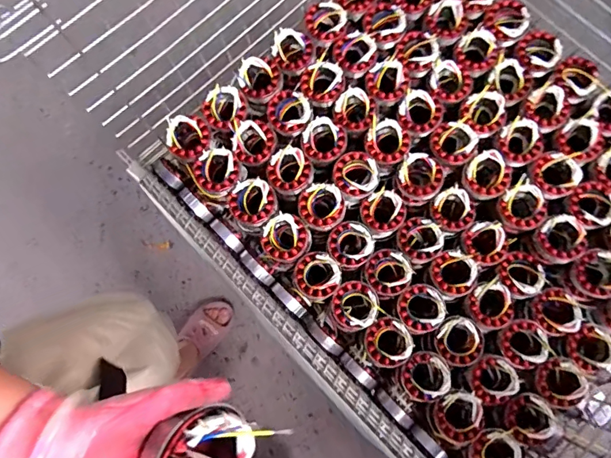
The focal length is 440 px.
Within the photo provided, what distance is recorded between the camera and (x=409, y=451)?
0.74m

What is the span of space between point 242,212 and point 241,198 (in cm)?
2.9

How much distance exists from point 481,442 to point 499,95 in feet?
2.11

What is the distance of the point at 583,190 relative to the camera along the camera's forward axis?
0.83 metres

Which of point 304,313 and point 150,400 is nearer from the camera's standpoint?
point 150,400

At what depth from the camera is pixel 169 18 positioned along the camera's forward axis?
64.5cm

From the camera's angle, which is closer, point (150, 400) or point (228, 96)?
point (150, 400)

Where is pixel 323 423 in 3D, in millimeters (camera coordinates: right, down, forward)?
(49, 516, 1202)

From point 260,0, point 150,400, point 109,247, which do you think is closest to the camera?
point 150,400

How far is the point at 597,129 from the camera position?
829 millimetres

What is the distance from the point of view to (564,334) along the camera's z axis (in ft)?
2.75

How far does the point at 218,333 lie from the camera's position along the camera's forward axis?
121.4cm

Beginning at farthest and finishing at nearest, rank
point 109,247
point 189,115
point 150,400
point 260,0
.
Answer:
point 109,247 > point 189,115 > point 260,0 > point 150,400

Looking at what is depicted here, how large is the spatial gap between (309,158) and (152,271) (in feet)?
2.20

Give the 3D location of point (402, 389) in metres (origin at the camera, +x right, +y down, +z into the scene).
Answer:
(0.185, 0.305, 0.855)

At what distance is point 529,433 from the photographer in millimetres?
802

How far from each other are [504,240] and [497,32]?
0.42m

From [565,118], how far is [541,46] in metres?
0.16

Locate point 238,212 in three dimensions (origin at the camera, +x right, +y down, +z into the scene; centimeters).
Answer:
(-12.4, -3.1, 82.6)

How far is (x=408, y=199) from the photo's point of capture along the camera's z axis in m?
0.87

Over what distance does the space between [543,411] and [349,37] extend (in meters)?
0.80

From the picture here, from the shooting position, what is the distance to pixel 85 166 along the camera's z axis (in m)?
1.35
